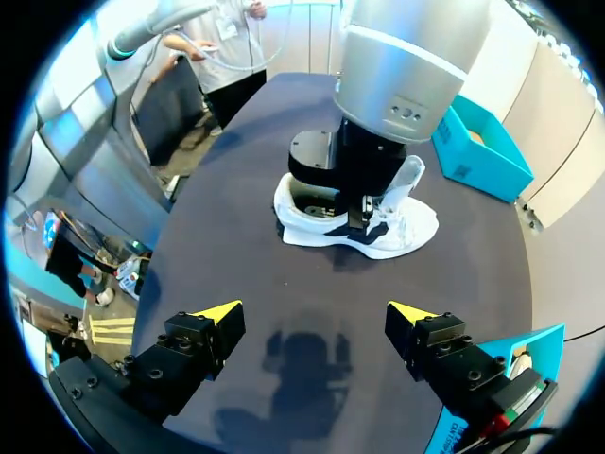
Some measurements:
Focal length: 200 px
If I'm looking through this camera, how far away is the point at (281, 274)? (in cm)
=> 32.4 cm
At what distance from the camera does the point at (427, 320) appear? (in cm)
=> 7.2 cm
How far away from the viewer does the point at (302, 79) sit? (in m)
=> 0.672 m
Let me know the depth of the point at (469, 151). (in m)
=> 0.332 m
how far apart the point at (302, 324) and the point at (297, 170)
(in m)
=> 0.227 m
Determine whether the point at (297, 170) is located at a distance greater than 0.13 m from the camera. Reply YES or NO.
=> YES
